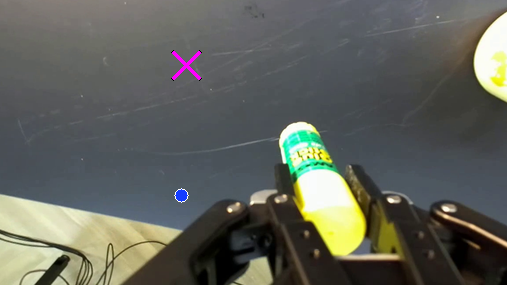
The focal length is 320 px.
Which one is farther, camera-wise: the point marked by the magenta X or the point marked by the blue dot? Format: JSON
{"answer": "point marked by the blue dot"}
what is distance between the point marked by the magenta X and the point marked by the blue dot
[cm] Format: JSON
{"answer_cm": 15.9}
